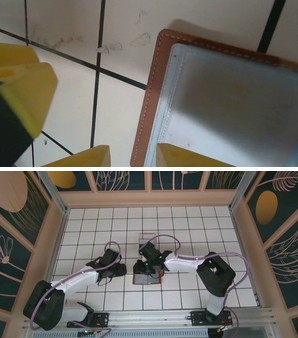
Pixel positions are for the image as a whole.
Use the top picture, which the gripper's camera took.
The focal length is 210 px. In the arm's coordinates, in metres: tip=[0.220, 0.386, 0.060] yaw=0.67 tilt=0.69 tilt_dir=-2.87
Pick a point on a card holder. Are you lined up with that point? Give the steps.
Card holder: at (224, 98)
Where the gripper would land if it went straight down: (169, 126)
Offset right in the image ≈ 0.028 m
Offset up in the image ≈ 0.022 m
Image right, in the arm's axes = (cos(yaw), sin(yaw)) = (cos(0.67), sin(0.67)) = (0.784, 0.621)
Image up, in the arm's axes = (-sin(yaw), cos(yaw)) = (-0.621, 0.784)
Move = offset right · image right + offset up · image up = 0.028 · (0.784, 0.621) + 0.022 · (-0.621, 0.784) = (0.008, 0.035) m
New position = tip + move = (0.220, 0.386) + (0.008, 0.035) = (0.228, 0.421) m
Length of the move = √(0.008² + 0.035²) = 0.036 m
Lined up (within 0.02 m)? 0.036 ≥ 0.02, so no
